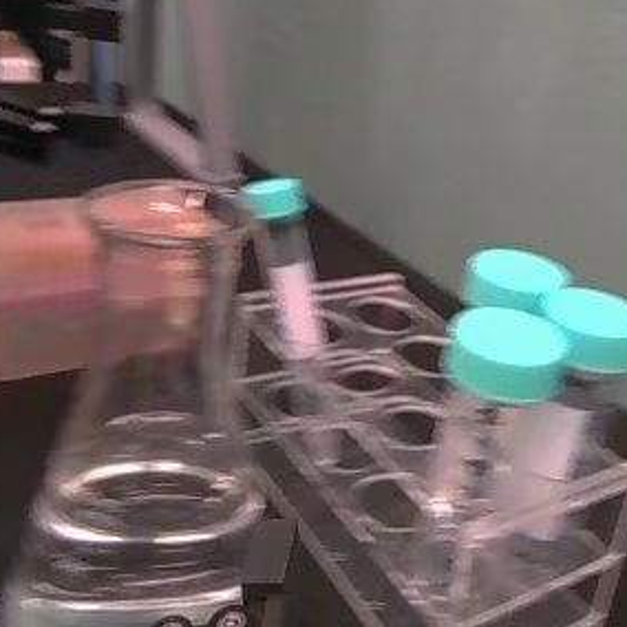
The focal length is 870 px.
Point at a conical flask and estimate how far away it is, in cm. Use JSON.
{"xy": [146, 508], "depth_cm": 23.9}
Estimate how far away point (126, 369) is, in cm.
23.2
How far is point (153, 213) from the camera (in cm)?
22.5
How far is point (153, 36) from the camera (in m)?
0.694
